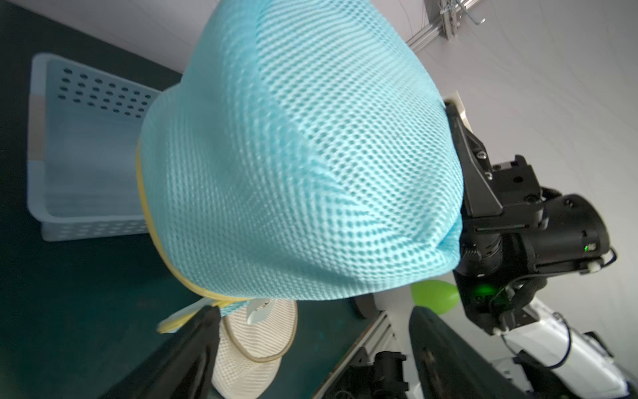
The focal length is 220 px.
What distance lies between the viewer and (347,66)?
0.089 m

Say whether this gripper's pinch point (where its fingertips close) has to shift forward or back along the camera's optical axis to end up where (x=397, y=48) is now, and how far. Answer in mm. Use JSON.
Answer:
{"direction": "forward", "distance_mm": 31}

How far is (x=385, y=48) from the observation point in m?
0.116

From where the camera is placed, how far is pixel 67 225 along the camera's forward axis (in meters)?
0.239

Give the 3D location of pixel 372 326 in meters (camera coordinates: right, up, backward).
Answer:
(0.178, -0.387, -0.690)

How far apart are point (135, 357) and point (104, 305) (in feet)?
0.238

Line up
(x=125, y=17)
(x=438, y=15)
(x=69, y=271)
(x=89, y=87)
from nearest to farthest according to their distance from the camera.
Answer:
(x=69, y=271), (x=89, y=87), (x=125, y=17), (x=438, y=15)

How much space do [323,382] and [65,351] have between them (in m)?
0.428

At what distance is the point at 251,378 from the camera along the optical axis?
1.099 feet

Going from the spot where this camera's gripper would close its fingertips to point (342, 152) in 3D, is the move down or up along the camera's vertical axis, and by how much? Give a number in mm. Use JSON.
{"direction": "up", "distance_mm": 63}

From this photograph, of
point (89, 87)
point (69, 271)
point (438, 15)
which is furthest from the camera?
point (438, 15)

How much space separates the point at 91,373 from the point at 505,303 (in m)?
0.445

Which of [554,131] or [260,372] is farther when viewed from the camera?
[554,131]

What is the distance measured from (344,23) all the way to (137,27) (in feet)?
1.820

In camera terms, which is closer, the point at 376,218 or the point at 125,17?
the point at 376,218

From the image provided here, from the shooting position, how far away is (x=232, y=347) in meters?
0.321

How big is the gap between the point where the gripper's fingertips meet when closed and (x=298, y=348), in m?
0.445

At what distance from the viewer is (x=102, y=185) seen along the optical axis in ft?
1.058

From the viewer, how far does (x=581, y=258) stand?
0.508 ft

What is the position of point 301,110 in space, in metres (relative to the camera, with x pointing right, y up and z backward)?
(-0.004, 0.024, -0.071)

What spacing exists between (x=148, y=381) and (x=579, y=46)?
0.909 meters

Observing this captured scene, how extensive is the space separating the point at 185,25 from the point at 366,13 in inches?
20.71

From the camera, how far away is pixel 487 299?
0.218 meters

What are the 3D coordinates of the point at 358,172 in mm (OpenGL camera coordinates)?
(14, 6, -75)

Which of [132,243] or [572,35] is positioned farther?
[572,35]

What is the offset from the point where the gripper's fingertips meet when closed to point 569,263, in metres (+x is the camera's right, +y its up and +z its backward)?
(0.181, 0.003, -0.064)

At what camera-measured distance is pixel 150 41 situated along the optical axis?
1.551 feet
